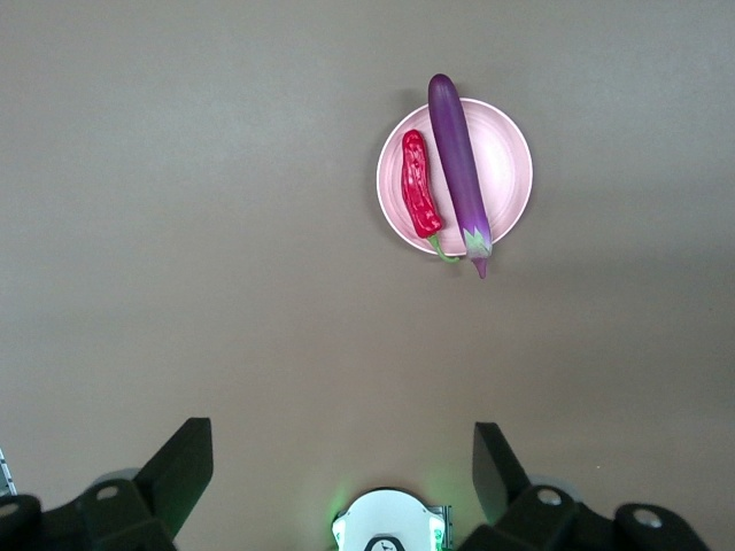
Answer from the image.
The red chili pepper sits 22.0 inches from the camera.
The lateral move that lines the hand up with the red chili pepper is 2.6 inches right.
